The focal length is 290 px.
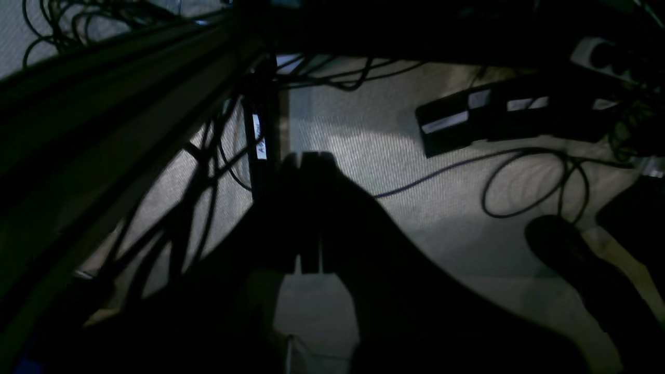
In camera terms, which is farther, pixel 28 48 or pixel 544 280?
pixel 544 280

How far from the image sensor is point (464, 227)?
740 millimetres

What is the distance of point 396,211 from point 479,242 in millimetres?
258

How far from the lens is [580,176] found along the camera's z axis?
655 millimetres

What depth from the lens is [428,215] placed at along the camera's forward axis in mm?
724

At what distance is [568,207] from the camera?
700mm

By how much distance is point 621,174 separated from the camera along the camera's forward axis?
0.648 m

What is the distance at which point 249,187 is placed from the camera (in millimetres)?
685

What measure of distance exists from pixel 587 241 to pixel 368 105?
0.710 meters

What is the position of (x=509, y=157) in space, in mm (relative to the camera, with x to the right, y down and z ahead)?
(394, -66, 633)

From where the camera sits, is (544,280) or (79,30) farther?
(544,280)

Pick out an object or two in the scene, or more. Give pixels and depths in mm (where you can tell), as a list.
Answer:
- power strip (603, 56)
- black box (468, 119): 565 mm

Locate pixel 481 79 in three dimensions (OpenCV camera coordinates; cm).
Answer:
(28.8, -20.9, 54.8)

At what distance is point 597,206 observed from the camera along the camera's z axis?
698 mm

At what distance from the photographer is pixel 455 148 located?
60.3 cm

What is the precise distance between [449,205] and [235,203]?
20.91 inches
